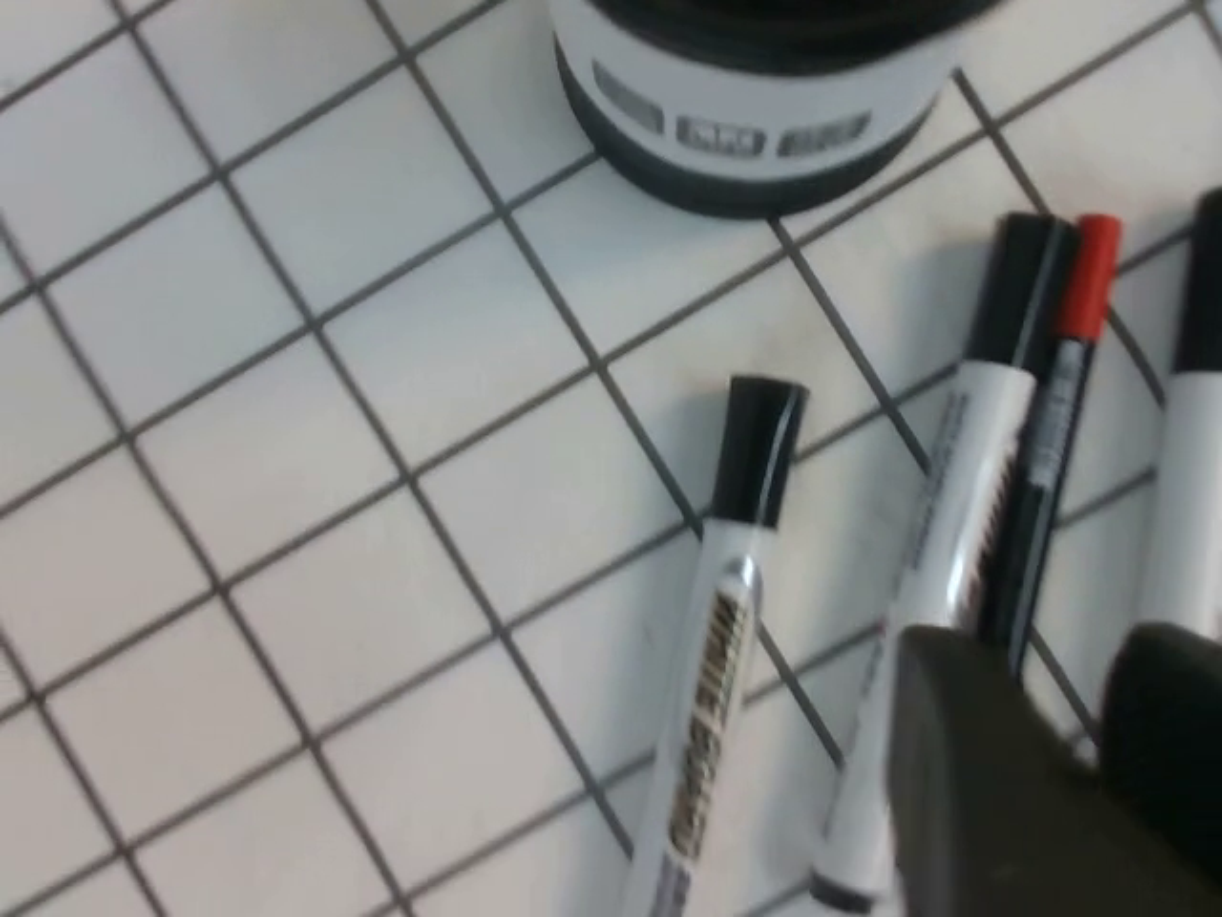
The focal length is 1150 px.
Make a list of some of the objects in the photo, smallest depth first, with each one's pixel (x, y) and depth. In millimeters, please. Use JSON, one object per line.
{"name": "black and white container", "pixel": [722, 107], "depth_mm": 189}
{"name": "black pen with red cap", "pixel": [1014, 575], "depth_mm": 235}

